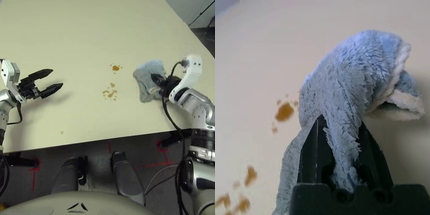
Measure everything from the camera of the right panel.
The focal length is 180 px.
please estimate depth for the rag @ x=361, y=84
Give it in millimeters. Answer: 102 mm.
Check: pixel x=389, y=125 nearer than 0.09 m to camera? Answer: No.
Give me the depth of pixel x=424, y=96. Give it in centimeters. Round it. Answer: 16 cm.
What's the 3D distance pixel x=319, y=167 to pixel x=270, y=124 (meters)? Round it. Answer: 0.19 m.
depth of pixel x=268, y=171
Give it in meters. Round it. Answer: 0.20 m.
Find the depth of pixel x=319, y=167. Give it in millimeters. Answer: 77 mm.
